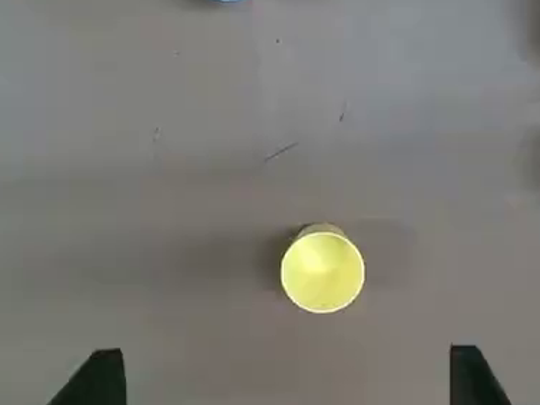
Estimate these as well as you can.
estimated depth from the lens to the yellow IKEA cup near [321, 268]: 53.4 centimeters
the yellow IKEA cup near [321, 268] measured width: 7.9 centimeters
